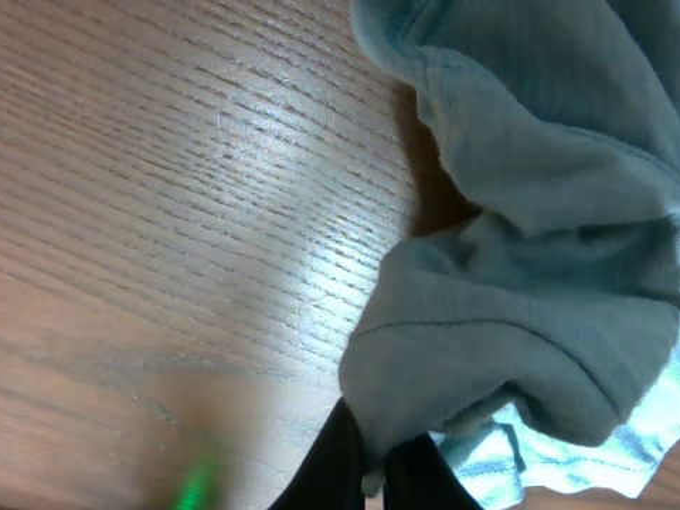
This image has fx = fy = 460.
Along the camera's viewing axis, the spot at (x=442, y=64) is 4.1 inches out.
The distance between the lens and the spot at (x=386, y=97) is 4.7 inches.
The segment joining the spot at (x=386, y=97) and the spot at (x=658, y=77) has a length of 2.6 inches.
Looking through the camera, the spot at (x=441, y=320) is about 3.9 inches away.
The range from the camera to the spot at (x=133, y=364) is 7.5 inches.
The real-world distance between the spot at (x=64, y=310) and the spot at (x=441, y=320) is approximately 5.8 inches.
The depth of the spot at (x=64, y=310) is 7.0 inches.
